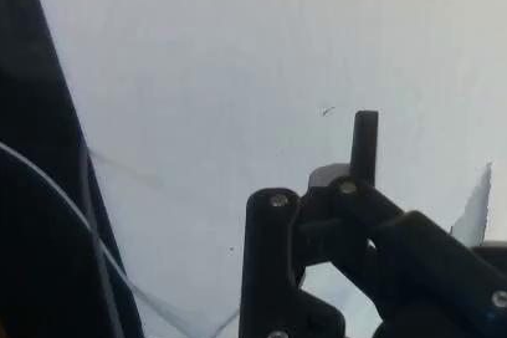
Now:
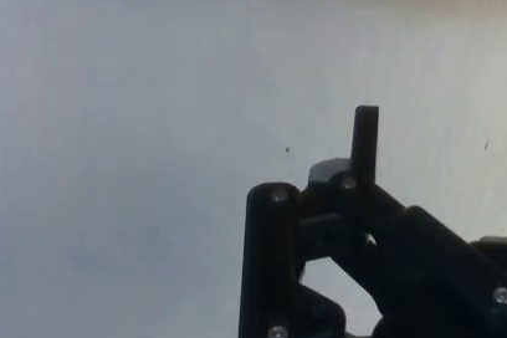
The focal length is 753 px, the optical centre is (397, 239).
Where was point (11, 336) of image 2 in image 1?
[81, 44]
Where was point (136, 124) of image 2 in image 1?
out of view
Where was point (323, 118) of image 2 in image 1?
out of view
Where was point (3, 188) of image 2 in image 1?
out of view
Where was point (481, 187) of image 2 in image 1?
out of view
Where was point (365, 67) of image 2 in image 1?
out of view
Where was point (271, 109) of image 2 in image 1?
out of view
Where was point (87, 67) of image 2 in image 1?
out of view
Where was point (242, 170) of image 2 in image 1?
out of view
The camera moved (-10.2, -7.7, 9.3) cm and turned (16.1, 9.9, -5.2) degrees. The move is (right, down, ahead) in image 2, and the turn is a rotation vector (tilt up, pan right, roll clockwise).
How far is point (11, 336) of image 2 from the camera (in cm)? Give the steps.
Match in image 1: (81, 44)
Lens distortion: too large to triangulate
Depth by eye ≈ 49.8 cm
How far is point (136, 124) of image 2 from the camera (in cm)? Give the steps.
Match in image 1: out of view, so can't triangulate
Depth by eye ≈ 43.1 cm
